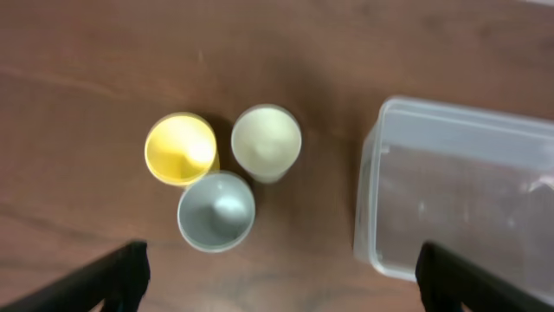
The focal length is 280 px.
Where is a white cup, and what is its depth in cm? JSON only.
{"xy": [266, 137], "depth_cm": 32.1}
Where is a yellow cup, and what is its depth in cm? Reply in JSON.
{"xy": [182, 159], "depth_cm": 37.4}
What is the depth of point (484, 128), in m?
0.318
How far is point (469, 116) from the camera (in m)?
0.309
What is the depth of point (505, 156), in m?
0.374
